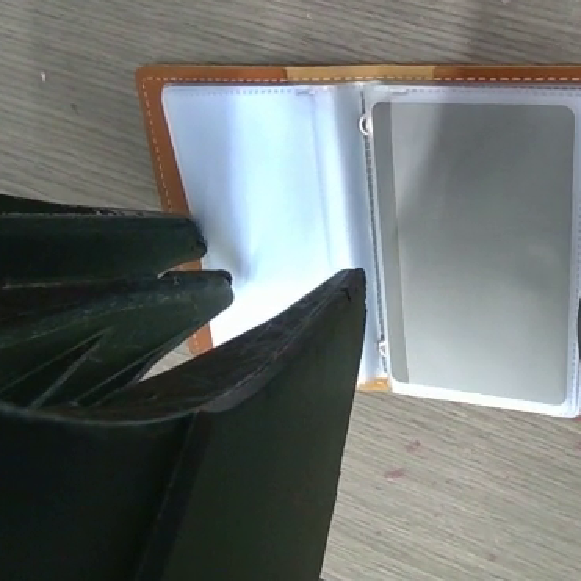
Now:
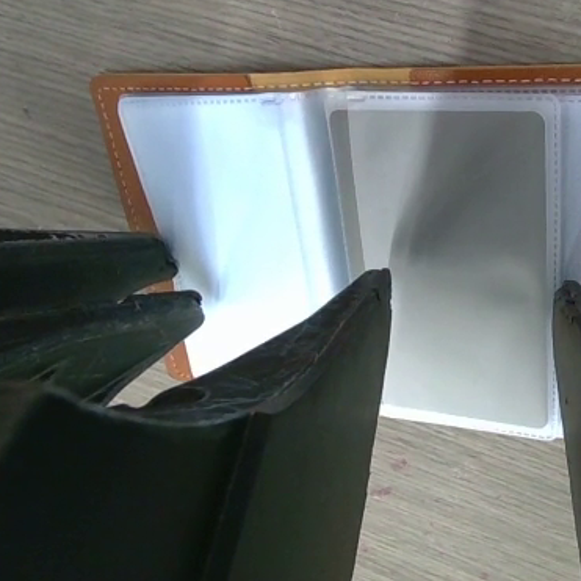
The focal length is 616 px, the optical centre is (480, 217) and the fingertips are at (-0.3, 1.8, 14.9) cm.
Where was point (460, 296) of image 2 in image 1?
[475, 278]
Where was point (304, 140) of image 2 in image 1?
[334, 130]
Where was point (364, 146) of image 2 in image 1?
[402, 136]
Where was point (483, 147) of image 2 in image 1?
[500, 140]
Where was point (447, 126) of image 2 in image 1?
[468, 118]
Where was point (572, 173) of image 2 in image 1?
[580, 165]
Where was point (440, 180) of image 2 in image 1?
[461, 170]
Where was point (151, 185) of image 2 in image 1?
[187, 169]
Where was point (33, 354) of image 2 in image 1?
[84, 318]
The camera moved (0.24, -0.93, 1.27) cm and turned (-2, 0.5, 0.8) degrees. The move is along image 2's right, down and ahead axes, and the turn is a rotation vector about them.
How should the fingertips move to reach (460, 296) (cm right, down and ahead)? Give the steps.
In image 1: (475, 278)
Lens distortion: small
Corrected for the turn = (475, 278) rotated by (2, -0.5, -0.8) degrees = (470, 256)
Shift in y = 256 - 296 = -40 px
Pixels from centre = 256 - 217 = 39 px
Depth = (focal length · move down - pixels from centre · move ahead) / shift = (616 · (-0.93) - 39 · 1.27) / (-40) = (-572.88 - 49.53) / (-40) = -622.41 / (-40) = 15.6 cm
Right of the camera = (x - centre x) · depth / focal length = (460 - 480) · 15.6 / 616 = -0.5 cm
Down from the camera = (y - centre y) · depth / focal length = (296 - 217) · 15.6 / 616 = 2.0 cm
Offset = (right, down, depth) - fingertips = (-0.5, 2.0, 15.6) - (-0.3, 1.8, 14.9) = (-0.2, 0.2, 0.7) cm
Is that point where the fingertips would close? yes
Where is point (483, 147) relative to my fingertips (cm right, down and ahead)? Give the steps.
In image 1: (500, 140)
Lens distortion: small
Corrected for the turn = (500, 140) rotated by (2, -0.5, -0.8) degrees = (493, 118)
Shift in y = 118 - 147 = -29 px
Pixels from centre = 118 - 217 = -99 px
Depth = (focal length · move down - pixels from centre · move ahead) / shift = (616 · (-0.93) - (-99) · 1.27) / (-29) = (-572.88 - (-125.73)) / (-29) = -447.15 / (-29) = 15.4 cm
Right of the camera = (x - centre x) · depth / focal length = (483 - 480) · 15.4 / 616 = 0.1 cm
Down from the camera = (y - centre y) · depth / focal length = (147 - 217) · 15.4 / 616 = -1.8 cm
Offset = (right, down, depth) - fingertips = (0.1, -1.8, 15.4) - (-0.3, 1.8, 14.9) = (0.4, -3.6, 0.5) cm
Is that point where the fingertips would close? no
